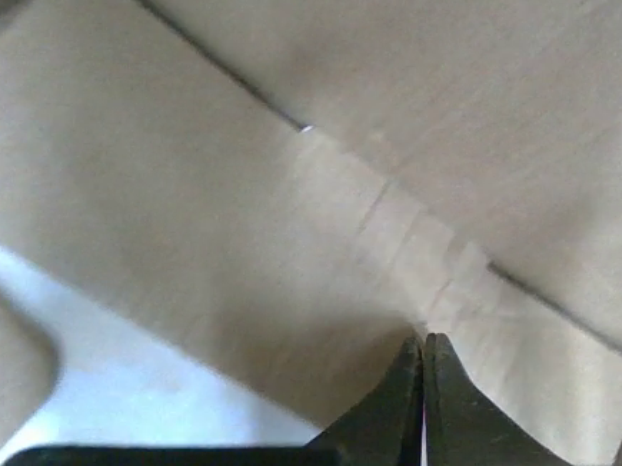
What distance separates the surface at column 358, row 186 from the surface at column 355, row 6 in metres? Roughly is fine.
I get 0.05 meters.

What distance separates the surface at column 50, row 143 from the surface at column 616, row 258 in metres? Roughly is fine.
I get 0.13 meters.

What distance separates the surface at column 566, row 205 from the surface at column 299, row 135 in metres? Roughly is fine.
I get 0.07 meters.

From the camera, how far is the surface at column 616, row 258 in metres? Roughly is fine.
The depth is 0.13 meters.

i need the depth for the surface at column 355, row 6
Measure in metres. Roughly is fine.
Close to 0.11 meters.

depth of the surface at column 566, row 205
Measure in metres. Roughly is fine.
Depth: 0.13 meters.

